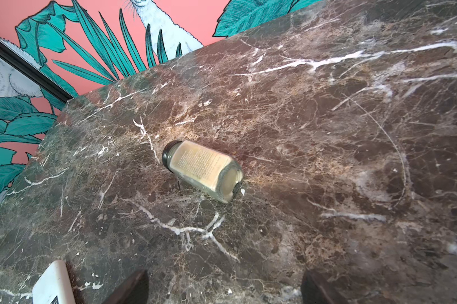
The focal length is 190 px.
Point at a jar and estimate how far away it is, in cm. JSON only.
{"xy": [202, 170], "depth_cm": 20.6}
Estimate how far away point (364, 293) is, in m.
0.14
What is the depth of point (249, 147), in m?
0.25
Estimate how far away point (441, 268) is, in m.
0.13
